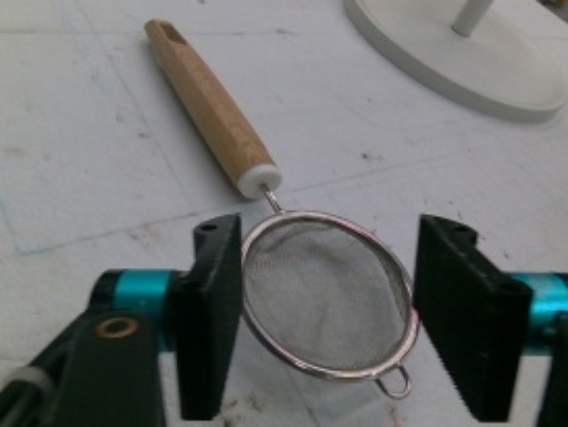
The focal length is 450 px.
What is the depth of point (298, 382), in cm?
15.3
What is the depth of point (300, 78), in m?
0.275
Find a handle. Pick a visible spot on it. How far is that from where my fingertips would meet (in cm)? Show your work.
Where the fingertips would meet: at (325, 261), depth: about 11.4 cm
Handle: at (236, 144), depth: about 18.9 cm
Forward = object depth - fingertip depth = 18.9 - 11.4 = 7.5 cm
Right of the fingertips: about -3.1 cm
Down from the fingertips: about -4.3 cm
Distance = sqrt(forward^2 + right^2 + down^2) = sqrt(7.5^2 + (-3.1)^2 + (-4.3)^2) = 9.2 cm
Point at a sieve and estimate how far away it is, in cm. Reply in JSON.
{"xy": [331, 317], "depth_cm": 17.4}
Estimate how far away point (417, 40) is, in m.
0.342
